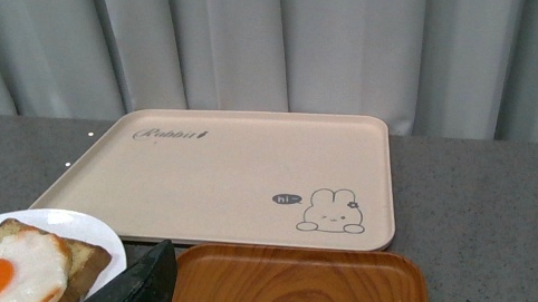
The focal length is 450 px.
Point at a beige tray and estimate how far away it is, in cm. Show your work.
Location: (183, 176)
Edge pixels: (66, 171), (390, 184)
Span in the image = sqrt((390 - 66)^2 + (184 - 171)^2) = 324 px
Real span: about 38.4 cm
Distance from the camera = focal length * real span / span in the image = 450 * 38.4 / 324 = 53.3 cm
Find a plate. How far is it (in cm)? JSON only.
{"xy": [71, 224], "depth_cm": 41.2}
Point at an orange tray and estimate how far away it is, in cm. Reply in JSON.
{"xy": [236, 291], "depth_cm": 38.2}
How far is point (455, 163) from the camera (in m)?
0.559
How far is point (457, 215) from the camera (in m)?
0.470
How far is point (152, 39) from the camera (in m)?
0.580
